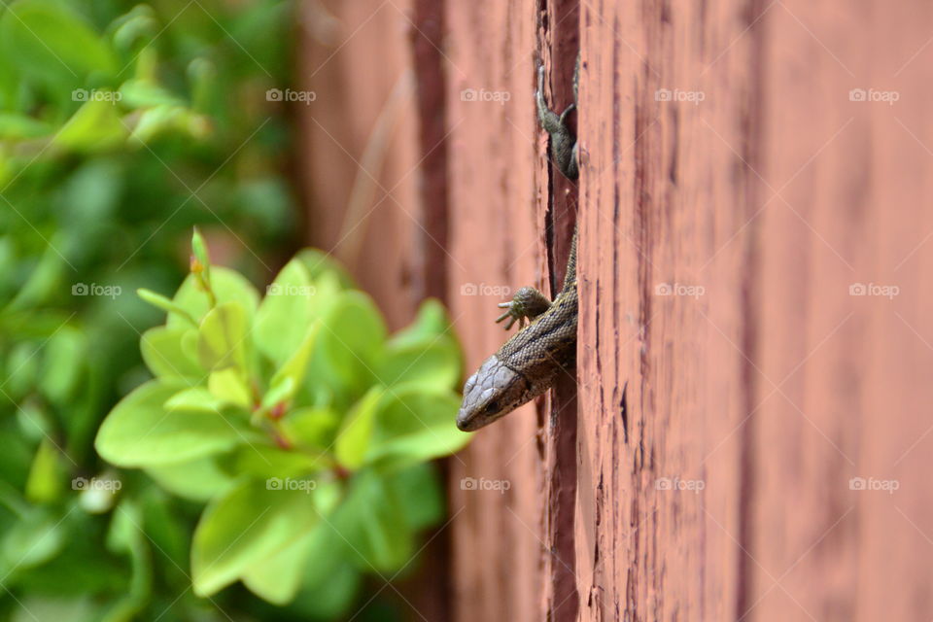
[request] need width of the lizard
(in centimetres)
[reply] Approximately 1.2 cm.
[request] From where this photo was taken, how far away is the lizard in centimetres?
[reply] Approximately 18.5 cm.
[request] Width across the green leaf @ (160, 431), please. (in centimetres)
[reply] Approximately 1.3 cm.
[request] I'd like the real length of the green leaf @ (160, 431), please. (in centimetres)
[reply] Approximately 2.3 cm.
[request] Can you tell how far the green leaf @ (160, 431) is from the camera in centimetres?
[reply] Approximately 20.1 cm.
[request] What is the Euclidean distance between the green leaf @ (160, 431) and the lizard @ (530, 304) in centimetres?
[reply] Approximately 6.5 cm.
